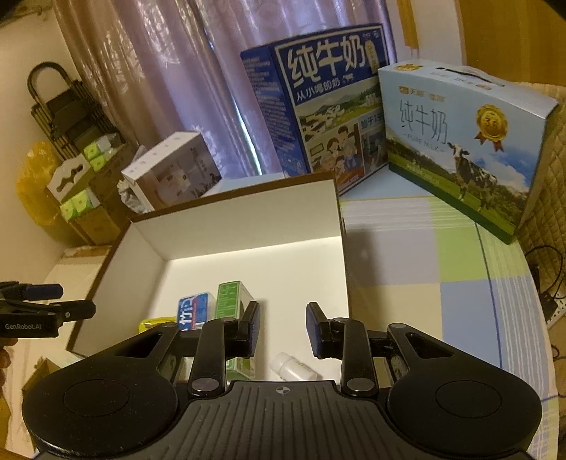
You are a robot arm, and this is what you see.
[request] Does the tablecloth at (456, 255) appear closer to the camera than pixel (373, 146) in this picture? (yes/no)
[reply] yes
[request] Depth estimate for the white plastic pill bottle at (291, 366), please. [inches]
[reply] 10.9 inches
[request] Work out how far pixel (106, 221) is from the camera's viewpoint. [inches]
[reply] 40.7 inches
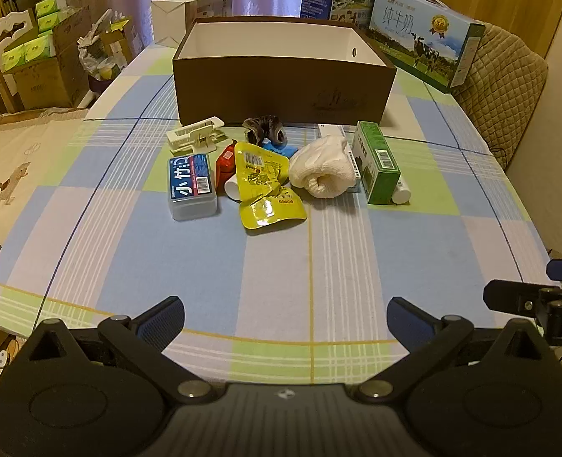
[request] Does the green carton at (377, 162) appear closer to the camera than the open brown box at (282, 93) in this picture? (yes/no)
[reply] yes
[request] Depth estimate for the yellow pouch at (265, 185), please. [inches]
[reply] 14.2 inches
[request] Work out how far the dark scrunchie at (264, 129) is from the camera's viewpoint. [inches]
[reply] 17.9 inches
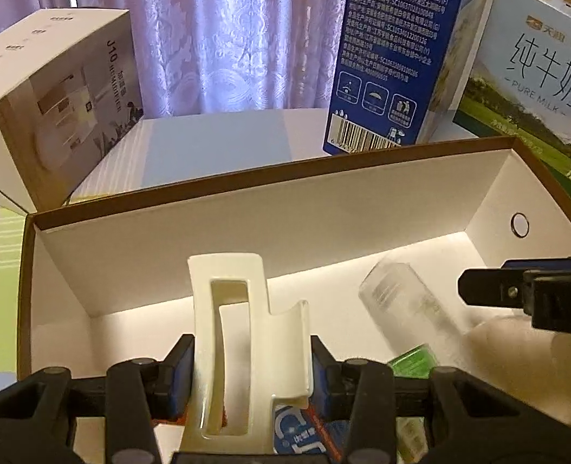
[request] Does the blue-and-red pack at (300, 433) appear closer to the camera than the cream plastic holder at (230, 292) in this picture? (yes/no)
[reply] no
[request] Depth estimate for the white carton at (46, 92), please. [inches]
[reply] 10.7 inches
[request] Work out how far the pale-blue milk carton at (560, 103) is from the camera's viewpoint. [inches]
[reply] 14.5 inches
